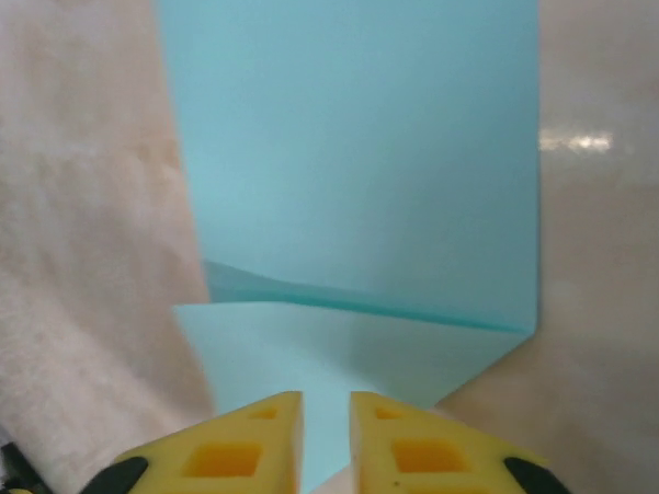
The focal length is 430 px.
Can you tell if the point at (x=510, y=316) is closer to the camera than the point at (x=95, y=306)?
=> Yes.
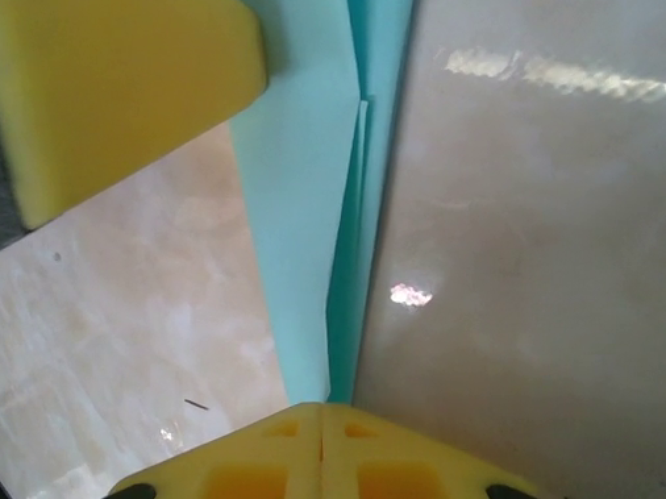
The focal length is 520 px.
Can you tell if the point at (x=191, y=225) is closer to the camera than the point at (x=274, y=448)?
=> No.
